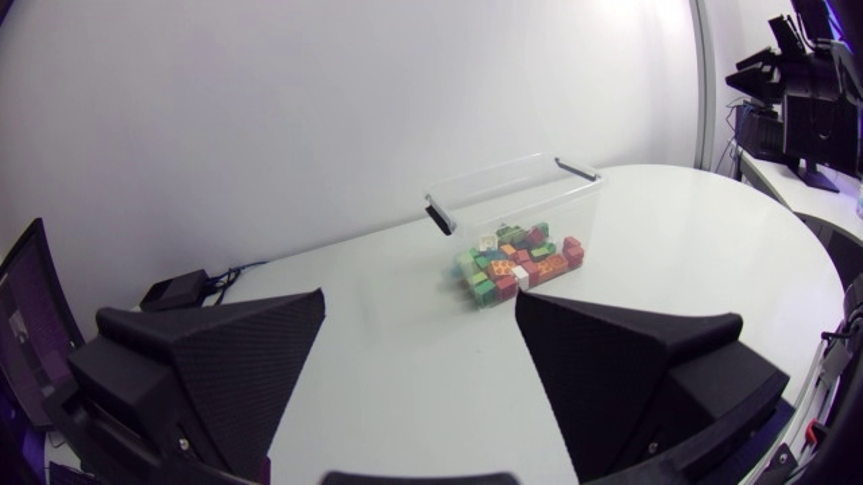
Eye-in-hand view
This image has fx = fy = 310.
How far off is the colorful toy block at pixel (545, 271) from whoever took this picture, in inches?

19.3 inches.

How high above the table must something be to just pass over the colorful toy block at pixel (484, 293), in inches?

1.9 inches.

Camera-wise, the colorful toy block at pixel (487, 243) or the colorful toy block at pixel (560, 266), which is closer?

The colorful toy block at pixel (487, 243).

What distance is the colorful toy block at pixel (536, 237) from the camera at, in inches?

17.2 inches.

